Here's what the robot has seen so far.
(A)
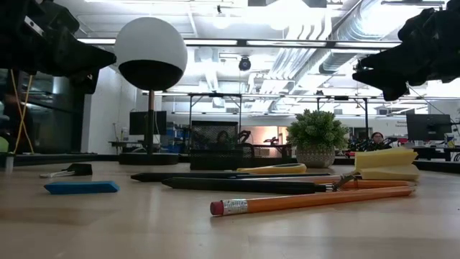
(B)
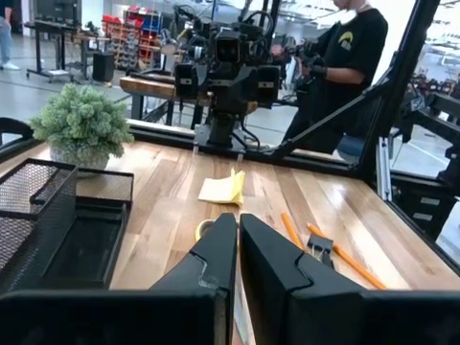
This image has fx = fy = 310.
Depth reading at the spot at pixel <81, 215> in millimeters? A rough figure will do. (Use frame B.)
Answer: 349
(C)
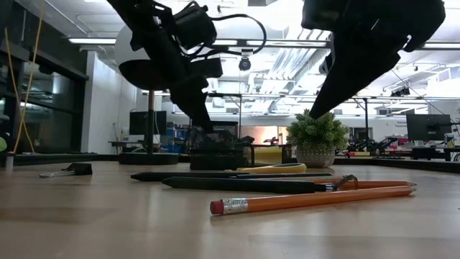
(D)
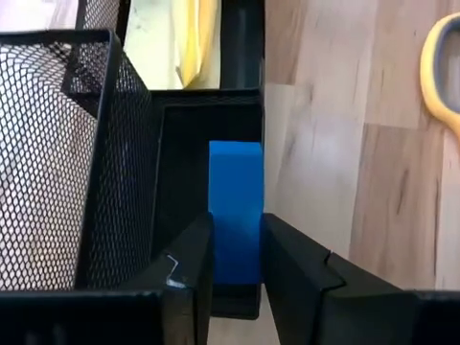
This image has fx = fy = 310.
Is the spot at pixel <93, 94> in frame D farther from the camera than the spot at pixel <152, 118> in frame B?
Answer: No
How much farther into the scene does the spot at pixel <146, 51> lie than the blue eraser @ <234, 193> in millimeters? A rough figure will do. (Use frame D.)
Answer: 122
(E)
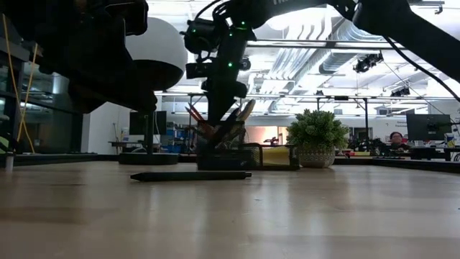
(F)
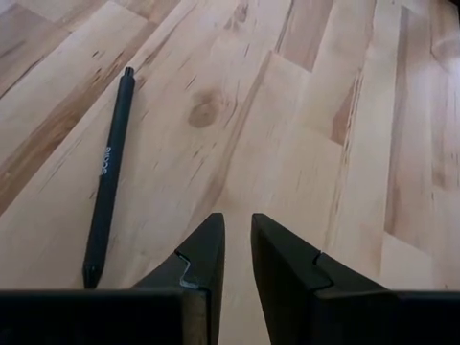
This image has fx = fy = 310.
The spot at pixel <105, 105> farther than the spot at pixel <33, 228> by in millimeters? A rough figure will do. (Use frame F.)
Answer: 46
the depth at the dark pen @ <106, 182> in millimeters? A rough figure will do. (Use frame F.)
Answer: 171
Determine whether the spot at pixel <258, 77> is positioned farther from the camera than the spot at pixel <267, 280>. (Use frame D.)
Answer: Yes
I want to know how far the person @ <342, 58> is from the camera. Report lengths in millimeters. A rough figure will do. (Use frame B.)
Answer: 1805
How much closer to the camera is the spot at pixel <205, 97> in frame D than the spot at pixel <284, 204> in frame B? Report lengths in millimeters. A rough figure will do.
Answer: 414
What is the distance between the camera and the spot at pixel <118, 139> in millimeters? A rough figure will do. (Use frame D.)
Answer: 117
